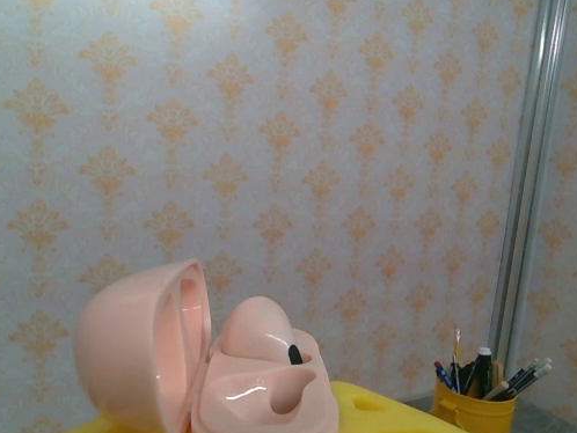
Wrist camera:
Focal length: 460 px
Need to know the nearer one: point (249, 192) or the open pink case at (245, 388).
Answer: The open pink case at (245, 388).
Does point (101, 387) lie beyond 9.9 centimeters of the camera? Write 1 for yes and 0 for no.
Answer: 0
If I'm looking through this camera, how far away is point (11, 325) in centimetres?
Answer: Close to 47.1 centimeters.
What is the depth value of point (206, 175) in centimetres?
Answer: Depth: 56.1 centimeters.
